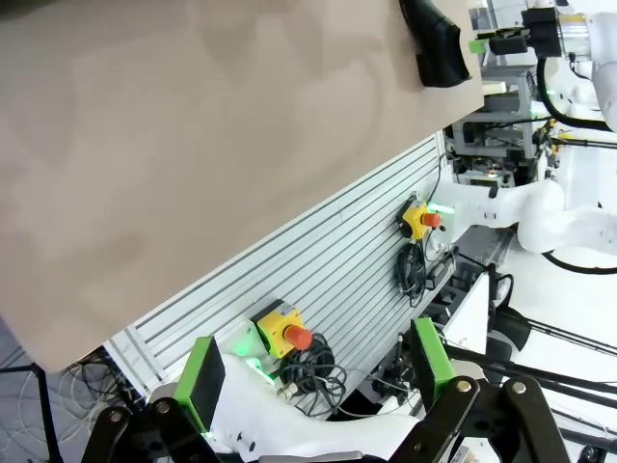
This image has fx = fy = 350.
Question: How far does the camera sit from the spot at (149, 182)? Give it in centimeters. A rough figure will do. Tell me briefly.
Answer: In this image, the depth of the spot at (149, 182) is roughly 33cm.

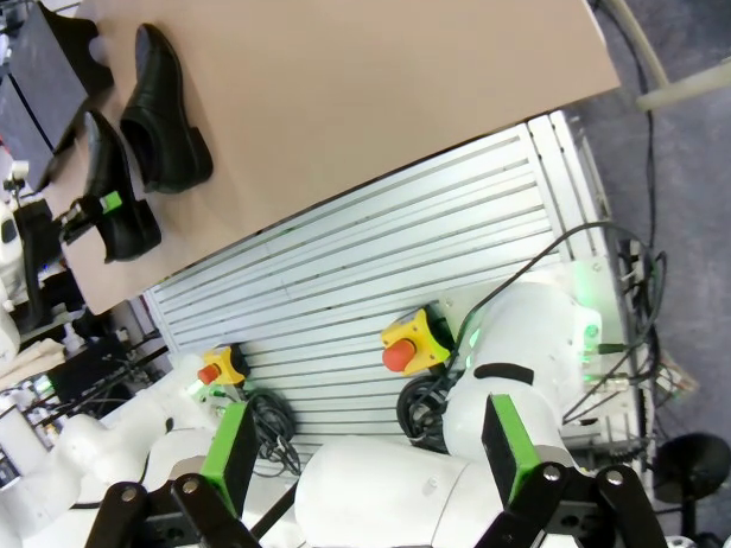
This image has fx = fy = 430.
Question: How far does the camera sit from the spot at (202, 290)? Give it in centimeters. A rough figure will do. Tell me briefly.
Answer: In this image, the depth of the spot at (202, 290) is roughly 91cm.

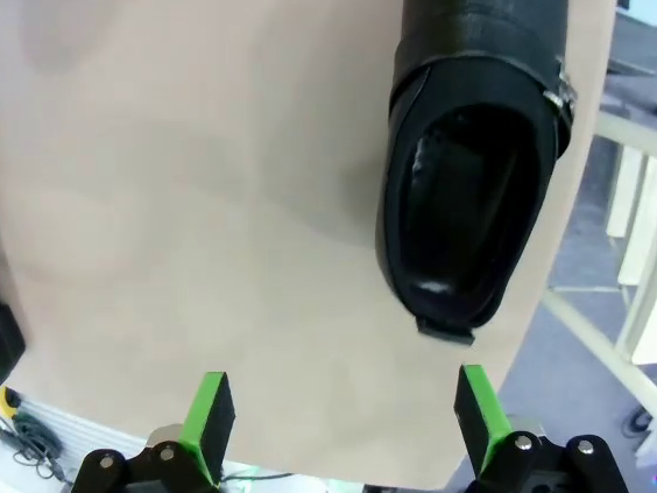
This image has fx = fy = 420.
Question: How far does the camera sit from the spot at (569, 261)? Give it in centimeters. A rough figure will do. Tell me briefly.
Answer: In this image, the depth of the spot at (569, 261) is roughly 120cm.

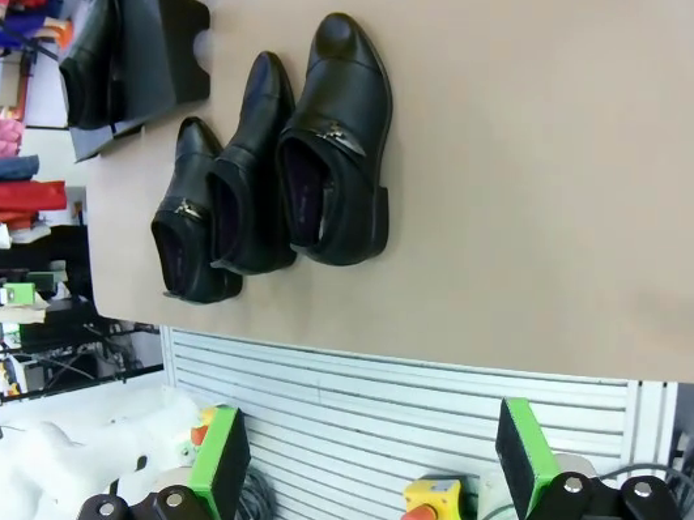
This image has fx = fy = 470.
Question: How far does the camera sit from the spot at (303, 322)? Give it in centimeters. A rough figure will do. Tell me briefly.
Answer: In this image, the depth of the spot at (303, 322) is roughly 57cm.

